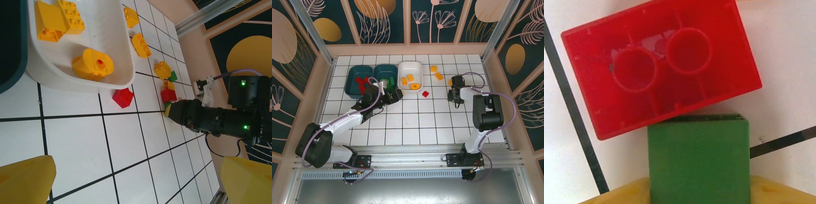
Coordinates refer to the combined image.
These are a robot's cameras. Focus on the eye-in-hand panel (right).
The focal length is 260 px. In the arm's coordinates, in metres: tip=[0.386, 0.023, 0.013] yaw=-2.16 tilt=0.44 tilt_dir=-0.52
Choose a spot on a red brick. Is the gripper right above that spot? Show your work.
Red brick: pixel (662, 55)
Going straight down, the gripper lands at: (699, 191)
Error right in the image ≈ -0.009 m
Error up in the image ≈ 0.047 m
Image right, in the arm's axes = (cos(yaw), sin(yaw)) = (cos(-2.16), sin(-2.16)) = (-0.556, -0.831)
Image up, in the arm's axes = (-sin(yaw), cos(yaw)) = (0.831, -0.556)
Move = error right × image right + error up × image up = -0.009 × (-0.556, -0.831) + 0.047 × (0.831, -0.556) = (0.044, -0.019) m
Goal = tip + move = (0.386, 0.023) + (0.044, -0.019) = (0.430, 0.004) m
Distance to move = √(0.044² + (-0.019)²) = 0.048 m
Lined up (within 0.02 m)? 0.048 ≥ 0.02, so no
